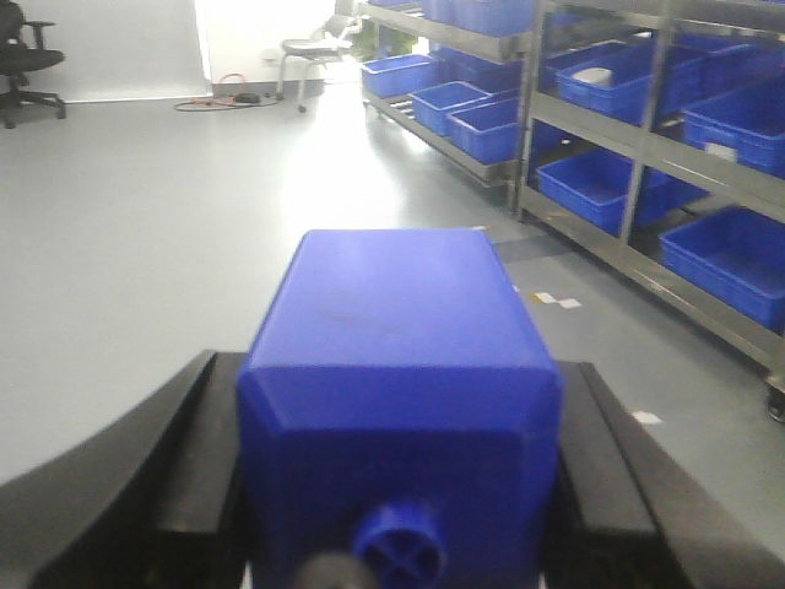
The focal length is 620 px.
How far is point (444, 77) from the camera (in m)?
3.908
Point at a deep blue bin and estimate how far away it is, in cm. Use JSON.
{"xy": [399, 383], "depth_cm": 7.8}
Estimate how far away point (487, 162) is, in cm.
271.4
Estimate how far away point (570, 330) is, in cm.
194.6
